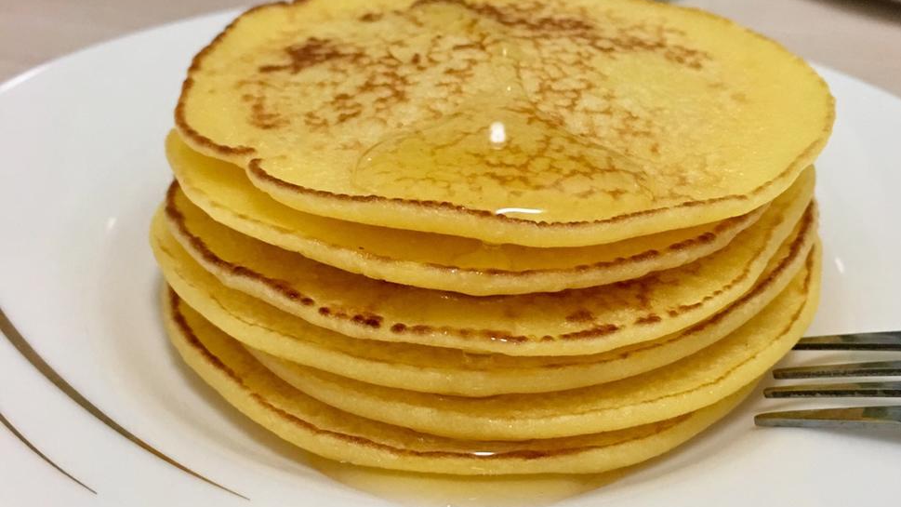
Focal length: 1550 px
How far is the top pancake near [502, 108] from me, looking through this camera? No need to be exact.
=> That's 10 inches.
